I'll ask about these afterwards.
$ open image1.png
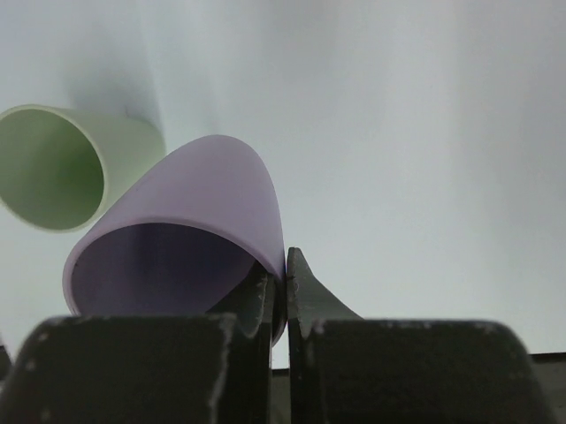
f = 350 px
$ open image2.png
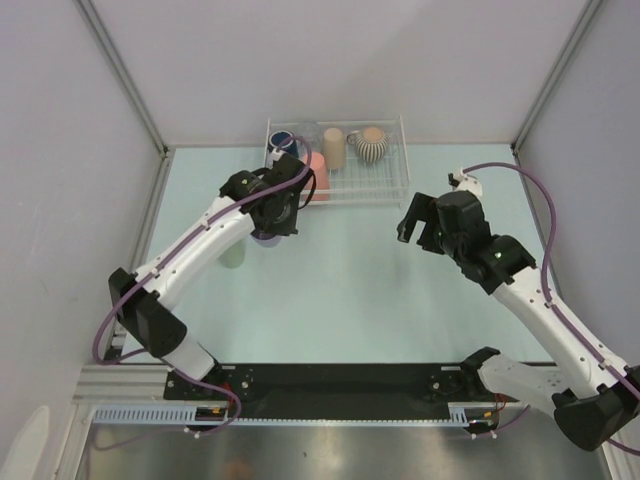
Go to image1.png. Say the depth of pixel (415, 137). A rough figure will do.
32 centimeters

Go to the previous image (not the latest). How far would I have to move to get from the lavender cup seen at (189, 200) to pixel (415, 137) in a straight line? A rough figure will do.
27 centimeters

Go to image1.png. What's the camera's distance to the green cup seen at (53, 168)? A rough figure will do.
28 centimeters

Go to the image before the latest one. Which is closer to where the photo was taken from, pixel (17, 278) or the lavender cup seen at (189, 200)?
the lavender cup seen at (189, 200)

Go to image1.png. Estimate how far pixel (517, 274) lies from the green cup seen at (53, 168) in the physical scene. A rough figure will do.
45 centimeters

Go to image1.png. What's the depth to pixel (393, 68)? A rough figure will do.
31 centimeters

